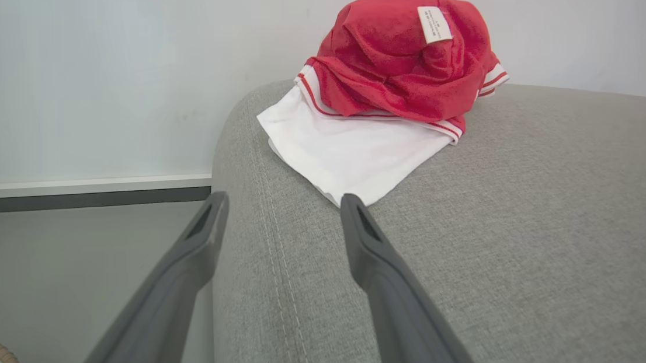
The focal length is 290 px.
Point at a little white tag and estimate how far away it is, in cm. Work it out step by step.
Position in the image: (434, 24)
Edge pixels: (430, 6), (439, 41)
Apparent size = √((439 − 430)² + (41 − 6)²) = 36 px
True size ≈ 2.6 cm
Distance from the camera = focal length × true size ÷ apparent size = 290 × 2.6 ÷ 36 = 20.9 cm
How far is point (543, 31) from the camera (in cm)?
52.2
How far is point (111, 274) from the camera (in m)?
0.480
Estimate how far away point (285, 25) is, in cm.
43.6
